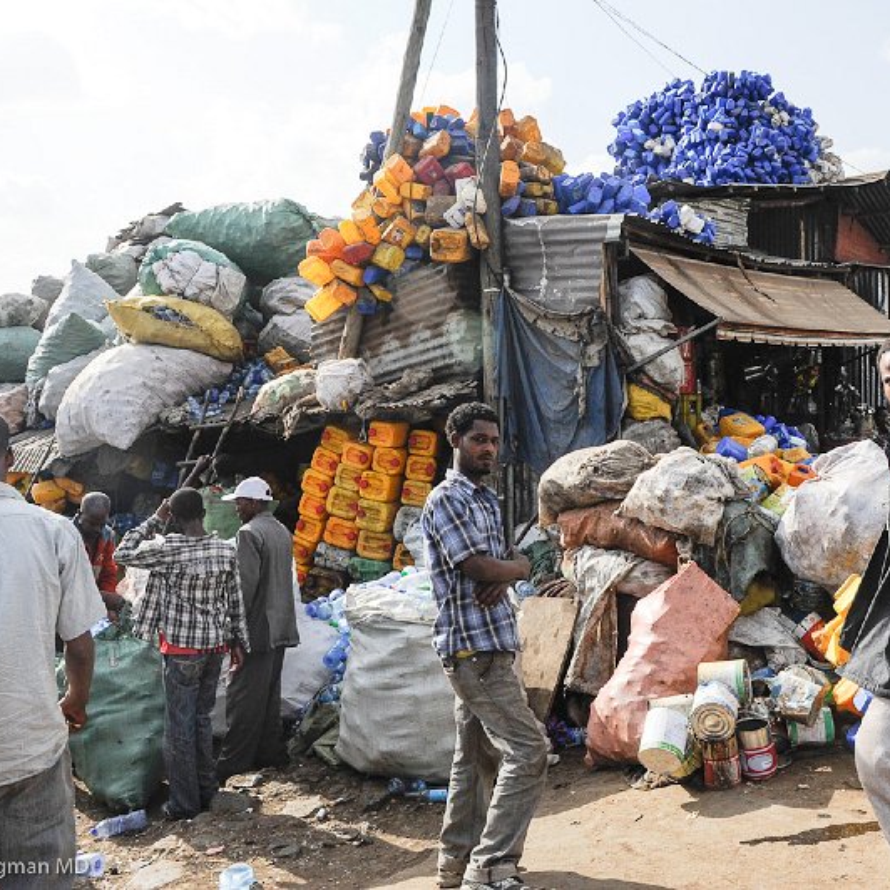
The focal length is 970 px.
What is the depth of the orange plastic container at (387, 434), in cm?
872.7
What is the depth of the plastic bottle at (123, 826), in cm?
528.9
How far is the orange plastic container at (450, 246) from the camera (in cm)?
848.4
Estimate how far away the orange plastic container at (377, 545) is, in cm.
880.5
